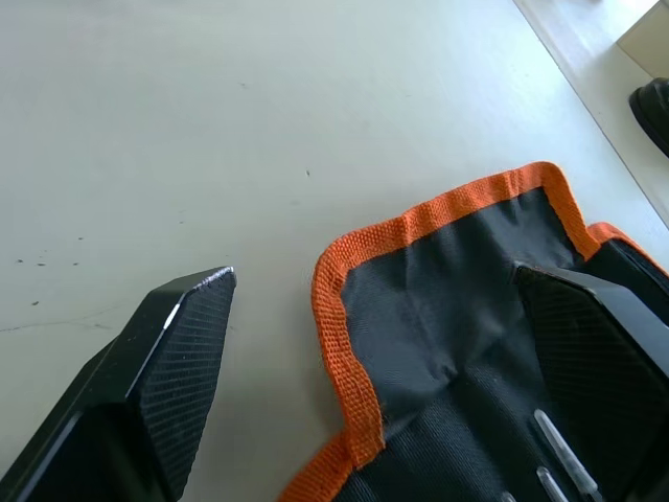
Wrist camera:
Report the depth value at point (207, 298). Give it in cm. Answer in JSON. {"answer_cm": 8.3}
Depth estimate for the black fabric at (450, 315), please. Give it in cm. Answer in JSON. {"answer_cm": 12.2}
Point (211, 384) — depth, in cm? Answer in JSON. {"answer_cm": 8.4}
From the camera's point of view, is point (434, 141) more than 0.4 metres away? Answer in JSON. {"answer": false}
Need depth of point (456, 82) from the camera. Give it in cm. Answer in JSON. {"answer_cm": 22.1}
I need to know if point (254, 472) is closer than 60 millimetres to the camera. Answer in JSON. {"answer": false}
